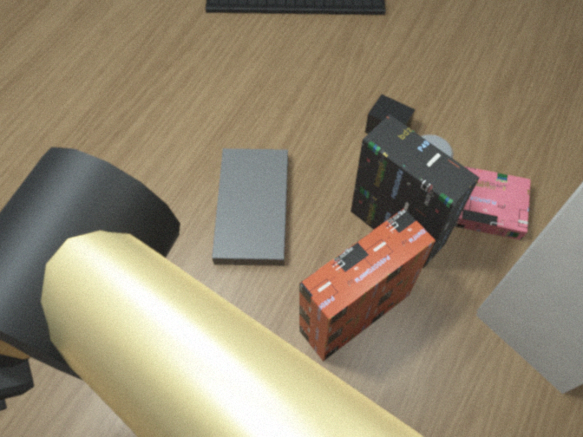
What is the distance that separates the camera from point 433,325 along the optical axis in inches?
34.23

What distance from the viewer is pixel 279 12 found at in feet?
3.83

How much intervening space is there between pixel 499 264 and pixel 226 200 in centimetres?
44.3

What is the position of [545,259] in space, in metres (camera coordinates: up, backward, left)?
(-0.047, -0.658, -0.287)

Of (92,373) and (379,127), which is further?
(379,127)

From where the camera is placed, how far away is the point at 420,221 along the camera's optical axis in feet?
2.68

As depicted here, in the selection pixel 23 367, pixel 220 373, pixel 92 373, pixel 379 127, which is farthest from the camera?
pixel 379 127

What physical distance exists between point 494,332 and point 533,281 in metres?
0.18

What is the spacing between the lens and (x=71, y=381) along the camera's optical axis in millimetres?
838

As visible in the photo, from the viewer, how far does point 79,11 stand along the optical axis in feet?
3.87

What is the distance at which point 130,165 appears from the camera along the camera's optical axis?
3.307 ft

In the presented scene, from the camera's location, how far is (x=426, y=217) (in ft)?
2.62

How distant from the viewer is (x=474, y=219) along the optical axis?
0.92 metres

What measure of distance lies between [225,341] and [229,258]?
0.63 metres

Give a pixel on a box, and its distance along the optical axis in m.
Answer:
[252, 208], 0.935 m

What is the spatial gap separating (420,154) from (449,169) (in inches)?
1.68

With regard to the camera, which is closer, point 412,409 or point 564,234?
point 564,234

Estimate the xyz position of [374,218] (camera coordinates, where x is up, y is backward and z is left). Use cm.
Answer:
(-0.1, -91.5, -13.0)
